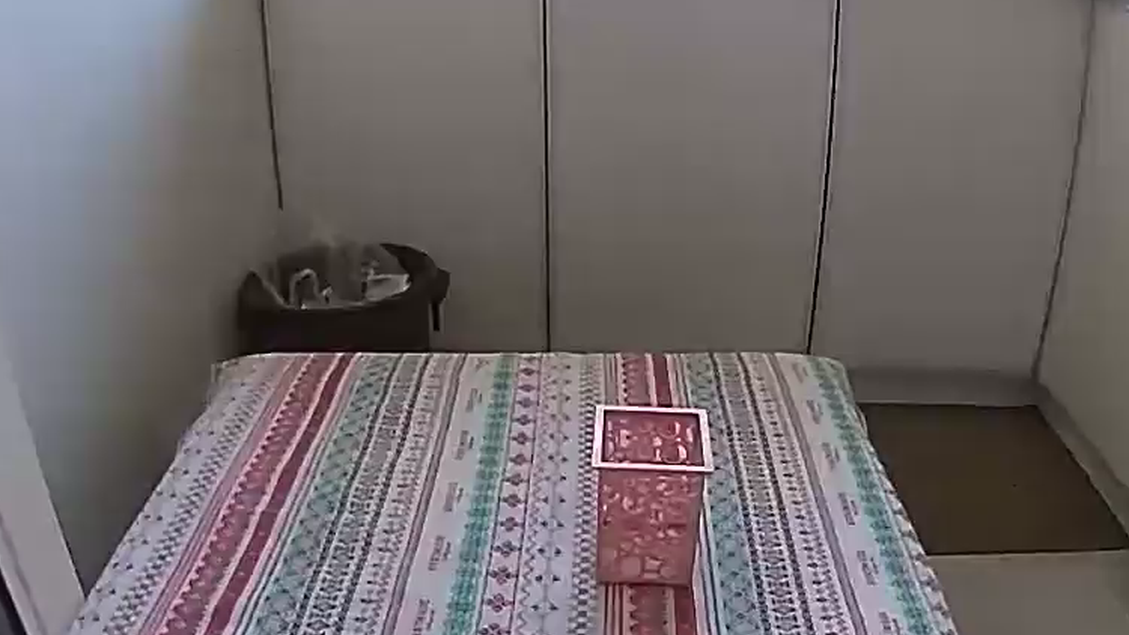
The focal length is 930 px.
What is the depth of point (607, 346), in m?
1.408
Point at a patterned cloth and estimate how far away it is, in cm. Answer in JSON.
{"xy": [363, 543], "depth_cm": 67.0}
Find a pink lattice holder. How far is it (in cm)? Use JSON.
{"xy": [655, 488], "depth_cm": 58.5}
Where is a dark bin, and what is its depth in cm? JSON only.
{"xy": [405, 319], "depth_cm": 115.7}
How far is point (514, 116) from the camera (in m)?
1.243
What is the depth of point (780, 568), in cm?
63.8
